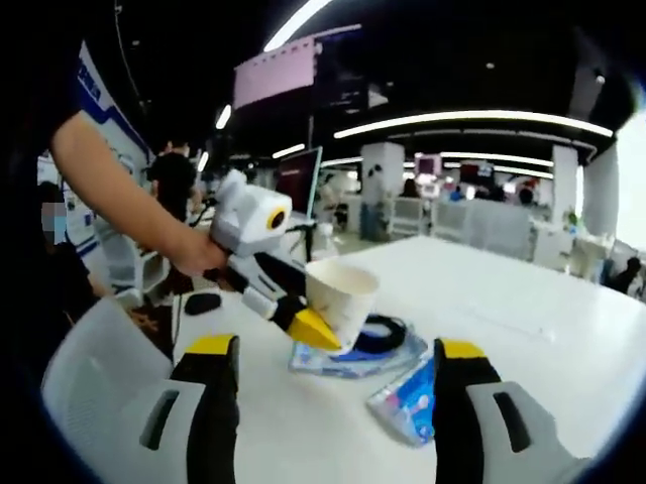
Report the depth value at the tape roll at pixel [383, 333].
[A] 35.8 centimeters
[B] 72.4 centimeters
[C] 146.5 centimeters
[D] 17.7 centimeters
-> [A] 35.8 centimeters
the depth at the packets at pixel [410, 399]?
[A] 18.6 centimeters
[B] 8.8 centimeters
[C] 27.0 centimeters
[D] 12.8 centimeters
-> [A] 18.6 centimeters
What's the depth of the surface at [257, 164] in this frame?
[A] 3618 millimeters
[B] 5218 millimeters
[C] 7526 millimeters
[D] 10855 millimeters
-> [B] 5218 millimeters
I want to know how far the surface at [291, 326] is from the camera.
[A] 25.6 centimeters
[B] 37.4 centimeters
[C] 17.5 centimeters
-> [C] 17.5 centimeters
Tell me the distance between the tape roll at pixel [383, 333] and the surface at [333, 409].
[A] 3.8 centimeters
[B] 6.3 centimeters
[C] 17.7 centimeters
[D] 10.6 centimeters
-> [C] 17.7 centimeters
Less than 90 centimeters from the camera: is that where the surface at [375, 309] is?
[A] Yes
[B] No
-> [A] Yes
